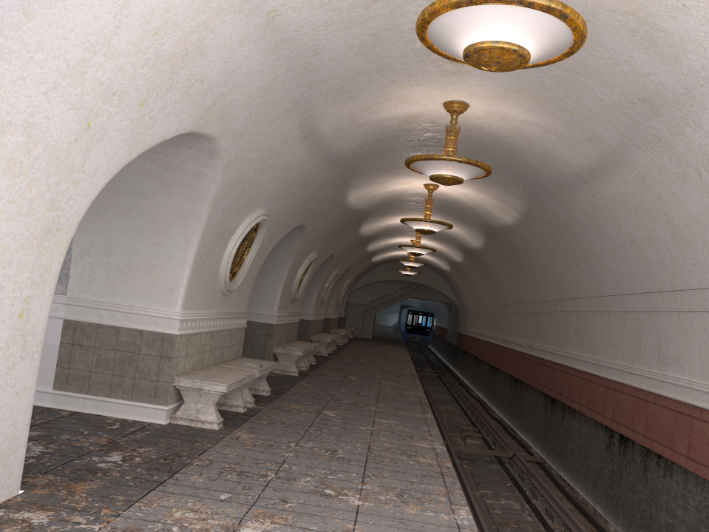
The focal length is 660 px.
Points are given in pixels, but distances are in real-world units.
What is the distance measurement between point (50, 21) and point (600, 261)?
8.10 meters

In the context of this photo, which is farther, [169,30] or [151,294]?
[151,294]

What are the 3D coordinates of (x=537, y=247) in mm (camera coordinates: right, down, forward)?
(3462, -350, 12420)

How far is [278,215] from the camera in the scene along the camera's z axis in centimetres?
973

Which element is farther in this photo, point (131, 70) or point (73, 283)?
point (73, 283)

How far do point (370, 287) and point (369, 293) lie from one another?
0.30 meters

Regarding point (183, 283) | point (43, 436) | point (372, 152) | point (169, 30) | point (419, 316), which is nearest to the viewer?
point (169, 30)

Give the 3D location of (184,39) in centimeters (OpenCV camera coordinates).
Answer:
(-110, -147, 428)

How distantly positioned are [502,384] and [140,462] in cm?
1477

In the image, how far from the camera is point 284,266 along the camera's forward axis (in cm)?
1303

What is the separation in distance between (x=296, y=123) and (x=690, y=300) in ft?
15.2

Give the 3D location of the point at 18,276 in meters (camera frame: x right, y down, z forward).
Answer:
(-2.04, 0.06, 4.00)

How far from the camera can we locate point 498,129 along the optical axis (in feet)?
27.0

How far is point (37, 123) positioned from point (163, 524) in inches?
99.7

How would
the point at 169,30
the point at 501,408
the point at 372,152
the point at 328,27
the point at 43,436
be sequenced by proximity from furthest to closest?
the point at 501,408, the point at 372,152, the point at 43,436, the point at 328,27, the point at 169,30

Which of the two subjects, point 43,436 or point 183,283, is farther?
point 183,283

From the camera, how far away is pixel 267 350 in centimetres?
1310

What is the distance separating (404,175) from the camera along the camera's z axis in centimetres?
1165

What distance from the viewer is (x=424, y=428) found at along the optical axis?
29.6 feet

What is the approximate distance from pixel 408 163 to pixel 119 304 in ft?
11.8

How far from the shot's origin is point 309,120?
281 inches

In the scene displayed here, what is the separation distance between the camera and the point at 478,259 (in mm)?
19019

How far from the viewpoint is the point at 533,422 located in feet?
47.4
